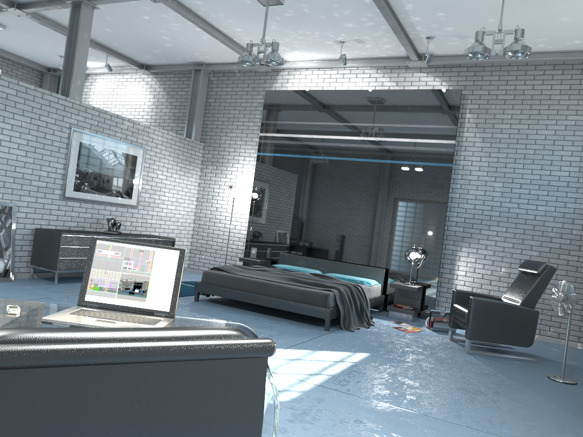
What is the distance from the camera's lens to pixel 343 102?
8.40 m

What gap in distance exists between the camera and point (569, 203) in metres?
6.97

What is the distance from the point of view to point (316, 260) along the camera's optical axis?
27.1ft

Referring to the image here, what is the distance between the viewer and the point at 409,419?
3.26 metres

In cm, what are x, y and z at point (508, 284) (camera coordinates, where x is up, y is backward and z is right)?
(-94, -724, 311)

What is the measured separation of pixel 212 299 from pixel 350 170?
311 cm

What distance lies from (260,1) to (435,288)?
15.5ft

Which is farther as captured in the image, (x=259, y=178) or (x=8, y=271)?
(x=259, y=178)

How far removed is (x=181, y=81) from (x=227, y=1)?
3.67 metres

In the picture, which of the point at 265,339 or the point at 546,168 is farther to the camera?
the point at 546,168

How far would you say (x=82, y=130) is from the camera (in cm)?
723

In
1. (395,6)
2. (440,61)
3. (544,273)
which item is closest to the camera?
(544,273)

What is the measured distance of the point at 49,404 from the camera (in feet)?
2.03

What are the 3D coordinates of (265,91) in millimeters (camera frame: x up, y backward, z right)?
(2334, -9260, -486)

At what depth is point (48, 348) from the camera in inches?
23.4

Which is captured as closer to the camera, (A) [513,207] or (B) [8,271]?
(B) [8,271]

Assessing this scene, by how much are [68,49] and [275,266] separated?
437 centimetres

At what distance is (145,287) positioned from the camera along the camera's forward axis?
195 centimetres

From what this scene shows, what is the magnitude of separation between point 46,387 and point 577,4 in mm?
6634

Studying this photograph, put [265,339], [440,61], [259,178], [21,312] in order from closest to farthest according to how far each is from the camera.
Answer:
[265,339], [21,312], [440,61], [259,178]

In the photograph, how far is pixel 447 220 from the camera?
7.67 meters

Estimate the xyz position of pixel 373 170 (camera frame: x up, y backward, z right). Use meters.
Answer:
(0.77, -8.08, 1.32)

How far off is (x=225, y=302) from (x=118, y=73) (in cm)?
660
